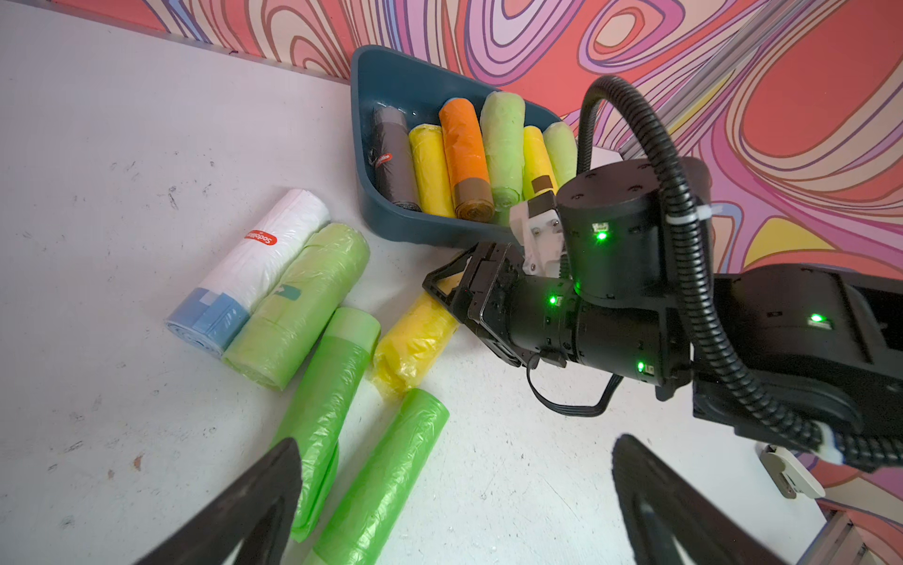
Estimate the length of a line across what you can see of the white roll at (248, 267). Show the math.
Actual size ≈ 4.0 cm
Opposite edges: (229, 252), (271, 286)
Size in the image = √((271 - 229)² + (286 - 252)²) = 54 px
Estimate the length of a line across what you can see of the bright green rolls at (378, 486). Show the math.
Actual size ≈ 3.9 cm
Opposite edges: (358, 474), (405, 503)
Size in the image = √((405 - 358)² + (503 - 474)²) = 55 px
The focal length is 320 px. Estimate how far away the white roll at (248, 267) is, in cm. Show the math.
Depth = focal length · actual size / size in the image = 320 · 4.0 / 54 = 23.7 cm
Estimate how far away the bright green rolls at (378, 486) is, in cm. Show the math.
Depth = focal length · actual size / size in the image = 320 · 3.9 / 55 = 22.7 cm
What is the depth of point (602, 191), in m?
0.169
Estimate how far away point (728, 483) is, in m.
0.421
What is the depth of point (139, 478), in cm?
20.1
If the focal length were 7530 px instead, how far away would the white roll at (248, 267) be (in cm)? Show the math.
Depth = focal length · actual size / size in the image = 7530 · 4.0 / 54 = 557.8 cm
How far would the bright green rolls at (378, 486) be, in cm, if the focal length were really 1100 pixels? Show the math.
Depth = focal length · actual size / size in the image = 1100 · 3.9 / 55 = 78.0 cm
